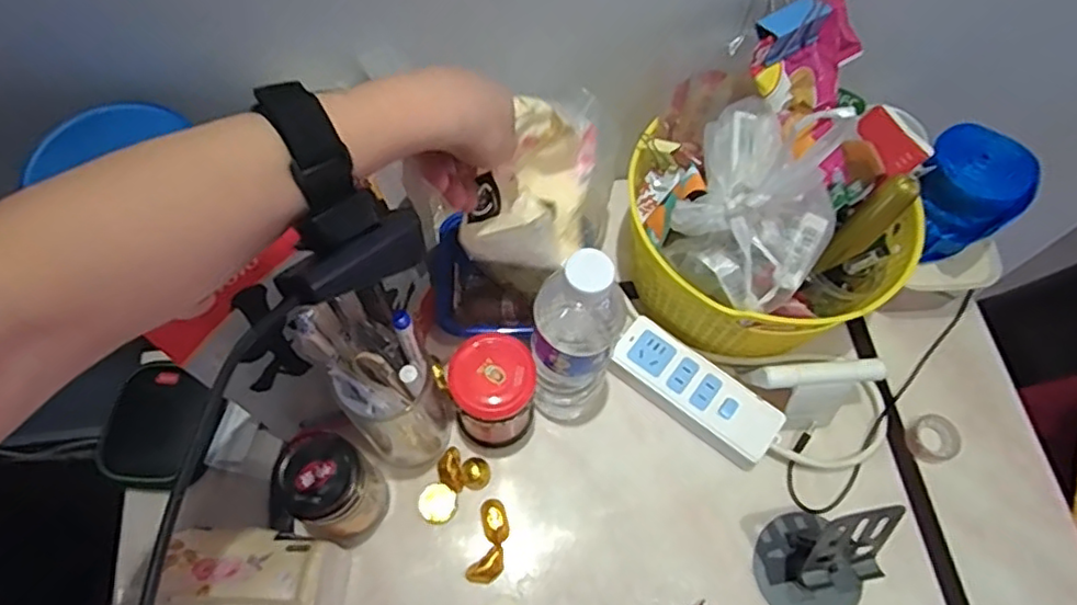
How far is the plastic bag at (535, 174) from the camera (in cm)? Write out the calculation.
Endpoints: (543, 98), (518, 266)
Physical span: about 12.5 cm
Span in pixels = sqrt((543 - 518)^2 + (266 - 98)^2) = 170 px
Focal length: about 670 px
Distance = focal length * physical span / span in pixels = 670 * 12.5 / 170 = 49.3 cm
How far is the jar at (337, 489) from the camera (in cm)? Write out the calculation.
Endpoints: (270, 492), (389, 492)
Physical span: about 9.2 cm
Span in pixels = 389 - 270 = 119 px
Distance = focal length * physical span / span in pixels = 670 * 9.2 / 119 = 51.8 cm
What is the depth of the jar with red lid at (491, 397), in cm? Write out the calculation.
Endpoints: (491, 333), (491, 447)
Physical span: about 9.3 cm
Span in pixels = 447 - 333 = 114 px
Distance = focal length * physical span / span in pixels = 670 * 9.3 / 114 = 54.7 cm
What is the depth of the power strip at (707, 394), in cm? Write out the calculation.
Endpoints: (619, 340), (769, 447)
Physical span: about 16.5 cm
Span in pixels = sqrt((769 - 619)^2 + (447 - 340)^2) = 184 px
Distance = focal length * physical span / span in pixels = 670 * 16.5 / 184 = 60.1 cm
